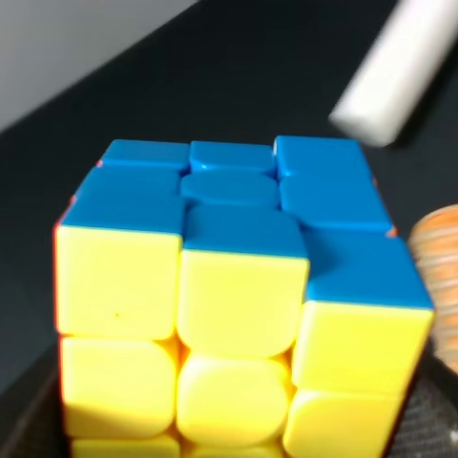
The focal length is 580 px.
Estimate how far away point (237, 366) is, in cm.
8.5
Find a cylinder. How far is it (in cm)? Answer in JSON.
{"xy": [402, 67], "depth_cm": 45.7}
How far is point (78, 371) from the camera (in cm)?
8.7
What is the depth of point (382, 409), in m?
0.085
